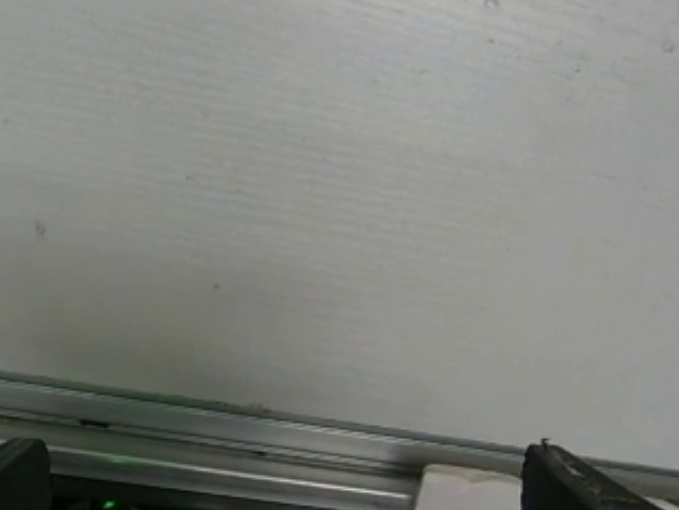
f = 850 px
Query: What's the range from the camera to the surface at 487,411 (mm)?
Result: I'd estimate 282 millimeters.
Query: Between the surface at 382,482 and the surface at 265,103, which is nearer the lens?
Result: Pretty sure it's the surface at 265,103.
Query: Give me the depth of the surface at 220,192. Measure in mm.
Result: 249 millimeters, roughly.
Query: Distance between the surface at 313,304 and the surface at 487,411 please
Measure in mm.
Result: Around 71 millimeters.
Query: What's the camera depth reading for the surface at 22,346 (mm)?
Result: The surface at 22,346 sits about 253 millimeters away.
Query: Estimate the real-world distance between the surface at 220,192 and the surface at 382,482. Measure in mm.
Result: Just about 113 millimeters.
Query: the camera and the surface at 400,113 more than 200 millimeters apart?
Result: Yes
